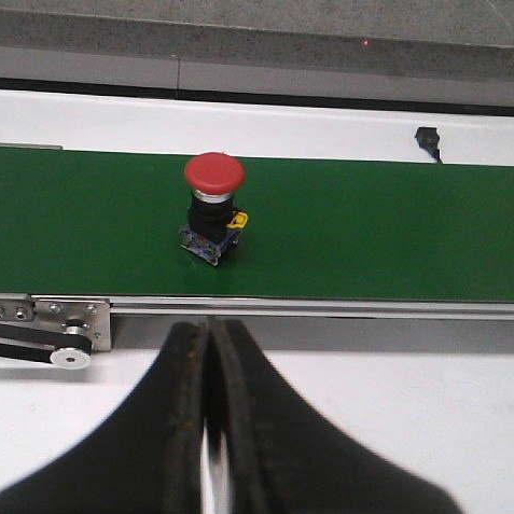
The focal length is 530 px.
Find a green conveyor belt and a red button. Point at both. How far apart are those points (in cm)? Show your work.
Green conveyor belt: at (46, 221), depth ~ 39.7 cm
Red button: at (214, 172), depth ~ 33.6 cm
Gap across the image ~ 12.8 cm
Depth gap = 39.7 - 33.6 = 6.1 cm
Total distance = sqrt(gap across the image**2 + depth gap**2) = sqrt(12.8**2 + 6.1**2) = 14.2 cm
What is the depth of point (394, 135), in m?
0.62
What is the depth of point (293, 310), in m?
0.38
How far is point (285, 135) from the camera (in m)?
0.60
